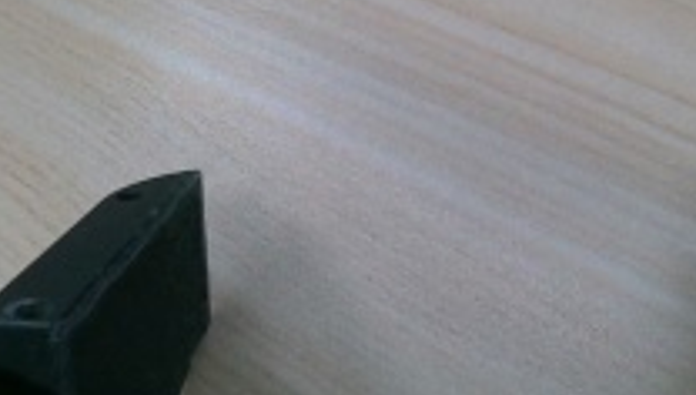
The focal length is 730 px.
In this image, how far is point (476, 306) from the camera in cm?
10.4

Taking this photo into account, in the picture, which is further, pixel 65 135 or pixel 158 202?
pixel 65 135

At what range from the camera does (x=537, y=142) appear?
11.5cm

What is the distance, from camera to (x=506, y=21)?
0.127 metres

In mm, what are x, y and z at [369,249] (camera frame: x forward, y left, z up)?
(109, -3, -8)

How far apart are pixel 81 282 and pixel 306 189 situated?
5.3 centimetres

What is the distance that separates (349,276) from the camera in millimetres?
107

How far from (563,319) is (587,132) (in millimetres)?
32

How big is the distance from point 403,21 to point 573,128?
36mm

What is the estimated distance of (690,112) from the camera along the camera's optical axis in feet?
0.379

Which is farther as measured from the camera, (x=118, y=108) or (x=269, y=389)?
(x=118, y=108)

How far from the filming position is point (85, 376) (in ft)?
0.206

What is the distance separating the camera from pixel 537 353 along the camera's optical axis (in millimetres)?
100

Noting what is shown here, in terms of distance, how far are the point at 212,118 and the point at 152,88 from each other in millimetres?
13

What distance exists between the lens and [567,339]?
0.101 metres

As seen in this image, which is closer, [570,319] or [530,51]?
[570,319]

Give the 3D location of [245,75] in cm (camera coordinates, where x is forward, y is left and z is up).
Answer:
(12.5, 1.7, 2.1)

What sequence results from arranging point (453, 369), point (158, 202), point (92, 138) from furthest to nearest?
point (92, 138) → point (453, 369) → point (158, 202)

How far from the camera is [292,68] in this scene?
125 millimetres

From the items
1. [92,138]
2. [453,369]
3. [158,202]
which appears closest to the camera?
[158,202]

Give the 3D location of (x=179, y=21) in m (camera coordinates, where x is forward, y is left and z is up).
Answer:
(0.131, 0.030, 0.031)

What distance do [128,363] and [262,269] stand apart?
40 millimetres

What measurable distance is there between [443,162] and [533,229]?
1.8 centimetres
